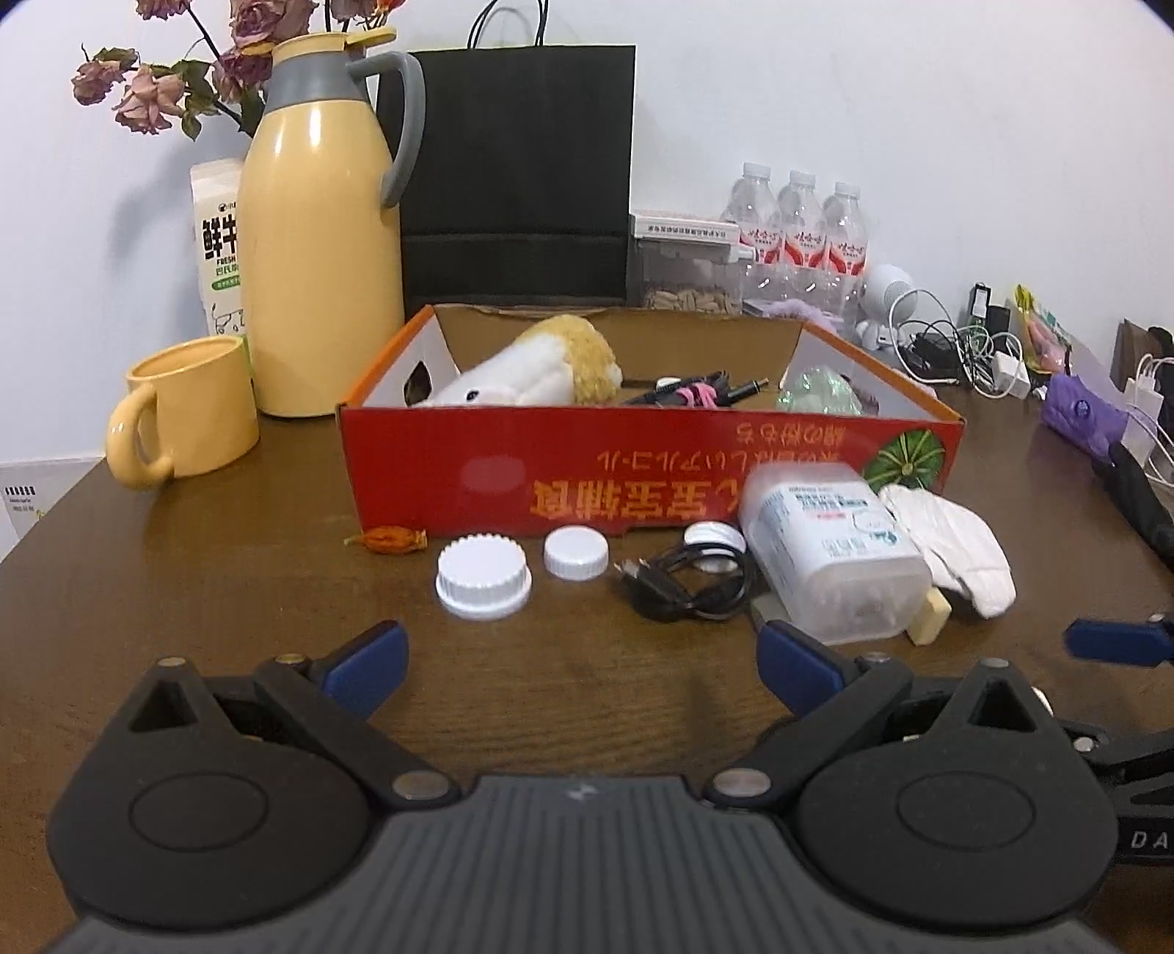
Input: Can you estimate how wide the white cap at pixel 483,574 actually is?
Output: approx. 40 millimeters
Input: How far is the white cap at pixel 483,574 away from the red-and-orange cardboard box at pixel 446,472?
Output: approx. 53 millimeters
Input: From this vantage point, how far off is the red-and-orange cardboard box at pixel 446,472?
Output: approx. 243 millimeters
